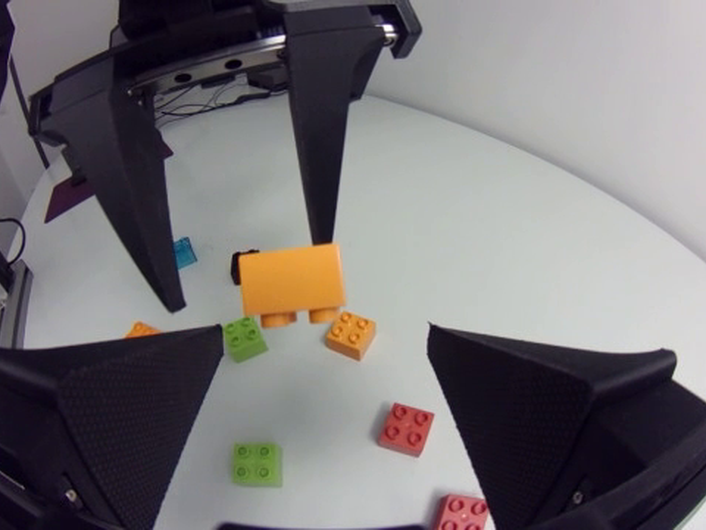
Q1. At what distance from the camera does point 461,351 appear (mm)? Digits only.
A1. 92

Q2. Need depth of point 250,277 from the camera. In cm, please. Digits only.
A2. 9.8

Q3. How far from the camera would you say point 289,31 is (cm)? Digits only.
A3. 8.3

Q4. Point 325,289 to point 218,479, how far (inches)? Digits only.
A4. 8.1

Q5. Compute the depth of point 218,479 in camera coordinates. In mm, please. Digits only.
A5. 200

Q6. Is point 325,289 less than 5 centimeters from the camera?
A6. No.

